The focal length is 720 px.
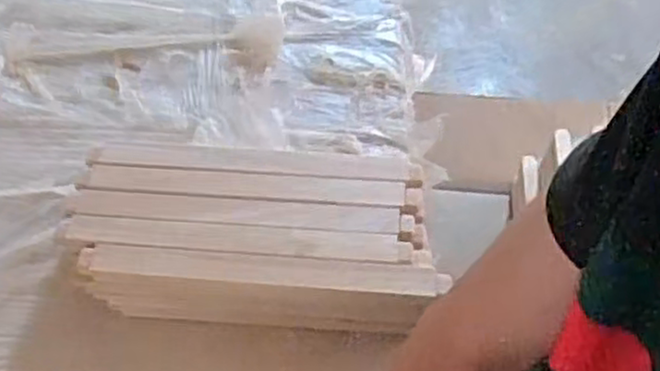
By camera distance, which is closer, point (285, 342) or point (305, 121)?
point (285, 342)

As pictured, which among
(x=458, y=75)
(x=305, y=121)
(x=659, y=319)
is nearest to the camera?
(x=659, y=319)

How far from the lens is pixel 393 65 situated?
90.4cm

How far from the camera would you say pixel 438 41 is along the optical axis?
2.074m

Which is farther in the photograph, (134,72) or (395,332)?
(134,72)

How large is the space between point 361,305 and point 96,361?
0.835 ft

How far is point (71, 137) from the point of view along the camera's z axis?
82.0 cm

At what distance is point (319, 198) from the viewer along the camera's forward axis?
679 millimetres

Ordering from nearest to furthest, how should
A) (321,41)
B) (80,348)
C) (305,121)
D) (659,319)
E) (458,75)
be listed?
1. (659,319)
2. (80,348)
3. (305,121)
4. (321,41)
5. (458,75)

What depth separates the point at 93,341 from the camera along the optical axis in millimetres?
665

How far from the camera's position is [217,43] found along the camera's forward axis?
0.914 m

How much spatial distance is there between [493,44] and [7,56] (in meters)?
1.533

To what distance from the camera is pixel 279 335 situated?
677 millimetres

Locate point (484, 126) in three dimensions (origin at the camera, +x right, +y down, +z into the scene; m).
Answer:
(0.348, -0.132, 1.670)

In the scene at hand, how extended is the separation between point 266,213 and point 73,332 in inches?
8.72

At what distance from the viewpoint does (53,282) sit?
696 millimetres

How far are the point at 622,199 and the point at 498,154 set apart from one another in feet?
4.502

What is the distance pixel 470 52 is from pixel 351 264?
5.128ft

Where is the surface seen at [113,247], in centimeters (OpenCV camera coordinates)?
(-19.8, 5.7, 64.0)

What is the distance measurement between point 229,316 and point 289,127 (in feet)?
0.817

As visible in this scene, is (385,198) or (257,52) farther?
(257,52)

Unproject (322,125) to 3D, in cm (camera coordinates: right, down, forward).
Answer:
(-0.9, -7.0, 84.0)

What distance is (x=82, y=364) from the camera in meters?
0.651
